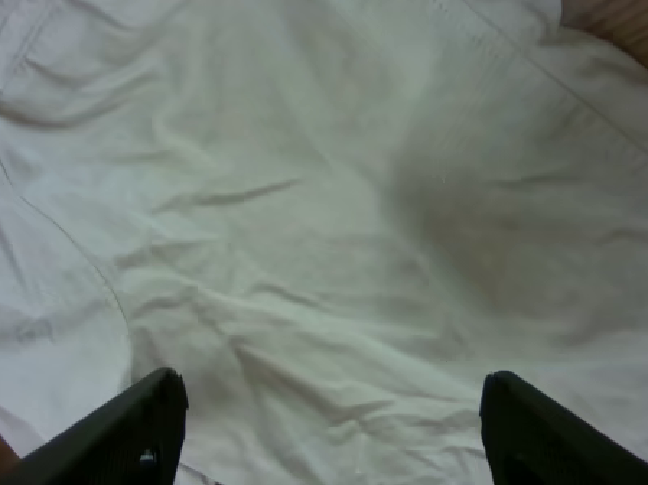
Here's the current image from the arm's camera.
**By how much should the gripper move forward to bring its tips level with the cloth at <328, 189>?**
about 158 mm

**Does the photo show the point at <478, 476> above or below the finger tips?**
below

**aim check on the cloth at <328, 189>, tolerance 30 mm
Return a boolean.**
true

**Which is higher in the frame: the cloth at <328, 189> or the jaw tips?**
the cloth at <328, 189>

